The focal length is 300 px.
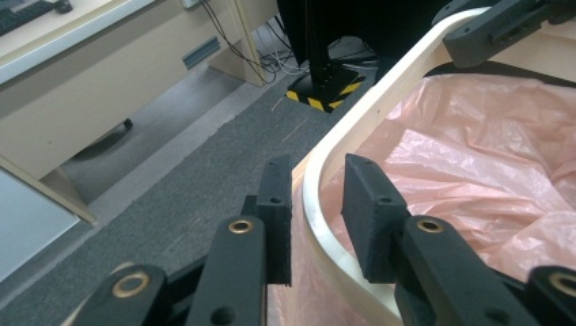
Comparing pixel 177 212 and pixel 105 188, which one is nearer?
pixel 177 212

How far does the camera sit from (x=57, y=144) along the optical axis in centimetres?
115.7

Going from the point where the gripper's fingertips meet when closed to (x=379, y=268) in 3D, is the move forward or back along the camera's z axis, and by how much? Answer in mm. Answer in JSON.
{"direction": "back", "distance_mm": 34}

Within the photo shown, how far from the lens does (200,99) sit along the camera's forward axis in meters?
1.84

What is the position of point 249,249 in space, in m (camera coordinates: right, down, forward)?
(-0.008, 0.019, 0.063)

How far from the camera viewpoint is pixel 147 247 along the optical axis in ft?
4.02

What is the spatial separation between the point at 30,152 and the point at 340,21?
149.8cm

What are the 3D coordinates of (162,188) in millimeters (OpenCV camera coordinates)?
(-611, 125, 1424)

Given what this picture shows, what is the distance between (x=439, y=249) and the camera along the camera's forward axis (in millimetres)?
61

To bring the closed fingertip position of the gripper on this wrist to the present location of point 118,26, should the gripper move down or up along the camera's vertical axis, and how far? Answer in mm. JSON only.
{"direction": "up", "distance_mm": 528}

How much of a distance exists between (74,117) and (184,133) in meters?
0.56

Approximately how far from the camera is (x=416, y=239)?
0.211 ft

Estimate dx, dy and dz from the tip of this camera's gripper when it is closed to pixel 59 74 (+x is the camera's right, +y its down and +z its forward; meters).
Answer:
(-0.839, -0.326, 0.942)

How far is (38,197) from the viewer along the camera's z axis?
1.16 metres

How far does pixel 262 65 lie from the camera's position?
1891mm

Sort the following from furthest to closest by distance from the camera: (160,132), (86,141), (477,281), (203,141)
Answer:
(160,132) > (203,141) > (86,141) > (477,281)

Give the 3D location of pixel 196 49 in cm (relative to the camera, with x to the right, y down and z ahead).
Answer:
(-43.9, -53.9, 140.0)

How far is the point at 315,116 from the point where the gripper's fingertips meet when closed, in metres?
1.44

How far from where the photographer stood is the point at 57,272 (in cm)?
123.8

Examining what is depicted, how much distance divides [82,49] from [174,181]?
655 mm

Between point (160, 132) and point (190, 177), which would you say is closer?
point (190, 177)

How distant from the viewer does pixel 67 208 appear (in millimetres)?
1267

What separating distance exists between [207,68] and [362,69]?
1073 millimetres

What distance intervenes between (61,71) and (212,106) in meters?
0.80

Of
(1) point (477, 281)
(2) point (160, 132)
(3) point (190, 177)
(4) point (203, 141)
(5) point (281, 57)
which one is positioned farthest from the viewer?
(5) point (281, 57)

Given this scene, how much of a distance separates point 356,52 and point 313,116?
0.57 m

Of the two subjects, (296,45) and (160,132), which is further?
(160,132)
